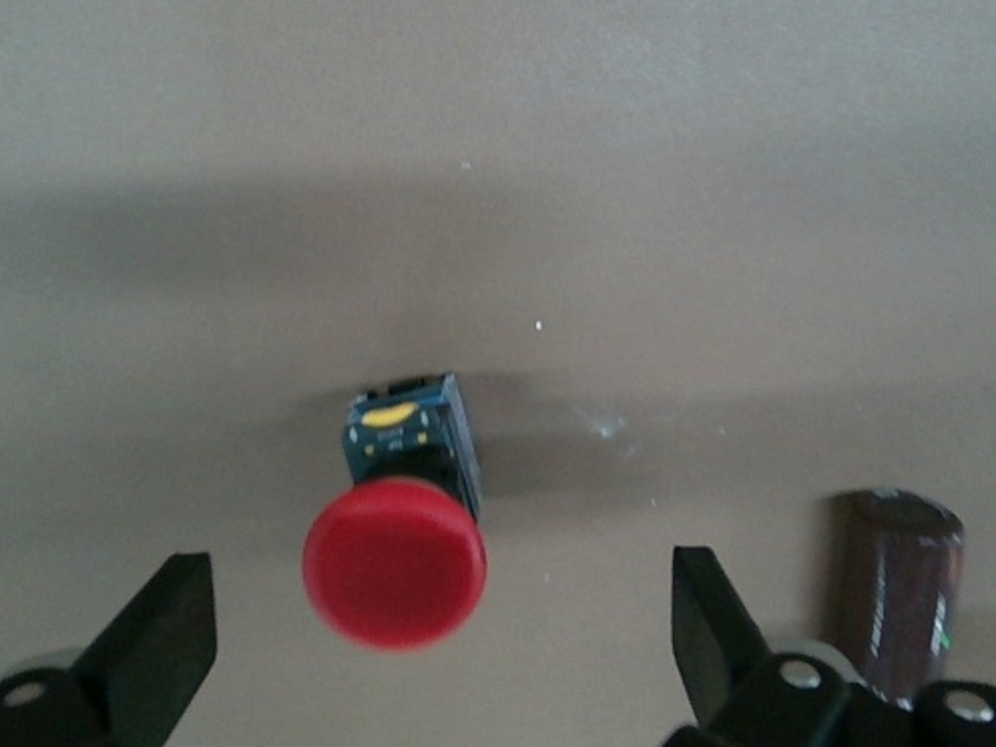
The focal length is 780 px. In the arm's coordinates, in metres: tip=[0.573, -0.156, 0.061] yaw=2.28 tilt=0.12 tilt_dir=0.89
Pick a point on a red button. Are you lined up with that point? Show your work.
Red button: at (394, 563)
Spot straight below the gripper: (449, 542)
Error right in the picture ≈ -0.012 m
Error up in the picture ≈ -0.004 m
Picture right, in the arm's axes = (cos(yaw), sin(yaw)) = (cos(2.28), sin(2.28)) = (-0.651, 0.759)
Picture up, in the arm's axes = (-sin(yaw), cos(yaw)) = (-0.759, -0.651)
Move = error right × picture right + error up × picture up = -0.012 × (-0.651, 0.759) + (-0.004) × (-0.759, -0.651) = (0.011, -0.007) m
Goal = tip + move = (0.573, -0.156) + (0.011, -0.007) = (0.584, -0.163) m
Length of the move = √(0.011² + (-0.007)²) = 0.013 m
Lined up (within 0.02 m)? 0.013 < 0.02, so yes
